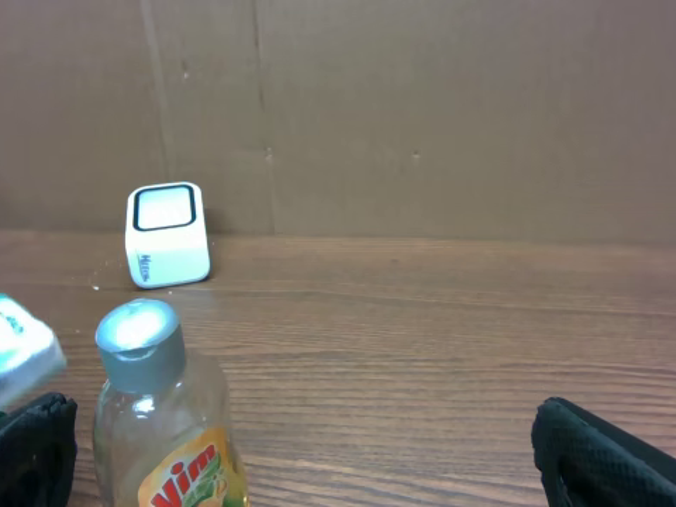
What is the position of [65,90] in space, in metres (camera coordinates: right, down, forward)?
(-0.373, -0.223, 0.602)

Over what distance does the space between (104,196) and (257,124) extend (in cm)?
26.7

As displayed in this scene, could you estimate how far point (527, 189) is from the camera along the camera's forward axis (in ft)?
1.910

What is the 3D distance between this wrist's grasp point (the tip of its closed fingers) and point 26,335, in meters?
0.204

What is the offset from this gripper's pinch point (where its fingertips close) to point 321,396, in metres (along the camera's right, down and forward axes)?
(-0.008, 0.078, 0.265)

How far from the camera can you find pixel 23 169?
2.178 ft

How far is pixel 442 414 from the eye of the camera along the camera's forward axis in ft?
1.116

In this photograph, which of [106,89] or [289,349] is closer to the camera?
[289,349]

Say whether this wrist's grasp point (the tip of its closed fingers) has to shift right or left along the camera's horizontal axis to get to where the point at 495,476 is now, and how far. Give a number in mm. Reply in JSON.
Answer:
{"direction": "right", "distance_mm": 104}

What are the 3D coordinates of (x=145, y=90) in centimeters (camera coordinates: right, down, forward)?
(-25.4, -21.5, 58.8)

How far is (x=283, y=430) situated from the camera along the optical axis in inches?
12.94

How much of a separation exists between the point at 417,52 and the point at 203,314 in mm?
380

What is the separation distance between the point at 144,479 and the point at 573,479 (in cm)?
15.7

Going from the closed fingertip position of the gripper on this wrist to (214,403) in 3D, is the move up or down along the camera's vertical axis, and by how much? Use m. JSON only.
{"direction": "down", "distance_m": 0.030}

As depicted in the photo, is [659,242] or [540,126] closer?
[540,126]

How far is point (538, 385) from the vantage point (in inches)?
14.43

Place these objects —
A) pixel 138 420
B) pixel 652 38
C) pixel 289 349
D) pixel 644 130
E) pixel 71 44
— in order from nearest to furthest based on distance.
pixel 138 420 → pixel 289 349 → pixel 652 38 → pixel 644 130 → pixel 71 44

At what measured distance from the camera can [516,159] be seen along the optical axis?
569 millimetres

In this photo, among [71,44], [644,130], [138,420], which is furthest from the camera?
[71,44]

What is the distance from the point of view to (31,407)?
3.15 inches

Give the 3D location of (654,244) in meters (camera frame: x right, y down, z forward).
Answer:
(0.398, -0.012, 0.592)

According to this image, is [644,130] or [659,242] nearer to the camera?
[644,130]

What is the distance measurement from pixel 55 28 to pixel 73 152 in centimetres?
16.3

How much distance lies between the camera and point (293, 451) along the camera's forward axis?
0.312 meters

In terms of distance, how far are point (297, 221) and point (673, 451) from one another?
46.6 centimetres

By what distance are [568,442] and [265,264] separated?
0.502 meters

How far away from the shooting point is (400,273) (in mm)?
538
